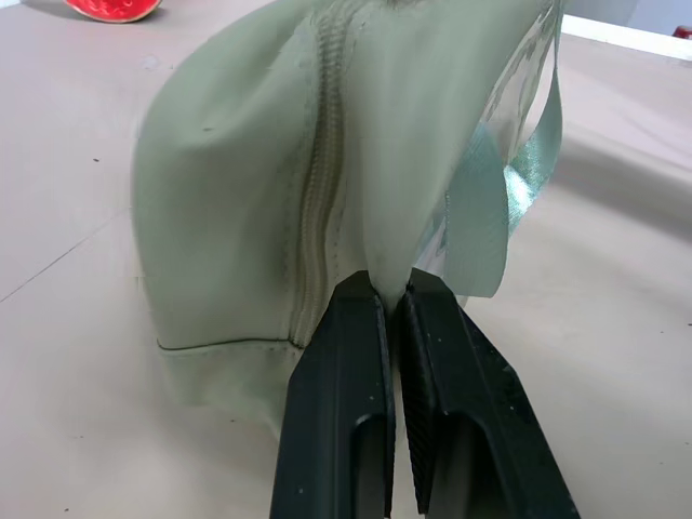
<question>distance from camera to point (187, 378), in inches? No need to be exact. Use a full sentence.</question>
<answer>The camera is separated from point (187, 378) by 5 inches.</answer>
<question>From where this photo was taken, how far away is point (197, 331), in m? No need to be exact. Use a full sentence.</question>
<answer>From the lens, point (197, 331) is about 0.12 metres away.</answer>
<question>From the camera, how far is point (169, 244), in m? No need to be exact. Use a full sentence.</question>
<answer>The distance from the camera to point (169, 244) is 0.10 metres.</answer>
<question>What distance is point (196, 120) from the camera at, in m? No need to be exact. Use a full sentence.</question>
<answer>The range from the camera to point (196, 120) is 0.09 metres.</answer>
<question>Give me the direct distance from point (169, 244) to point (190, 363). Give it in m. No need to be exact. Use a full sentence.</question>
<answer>The real-world distance between point (169, 244) and point (190, 363) is approximately 0.04 metres.</answer>
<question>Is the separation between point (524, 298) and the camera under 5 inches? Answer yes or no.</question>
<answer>No.</answer>
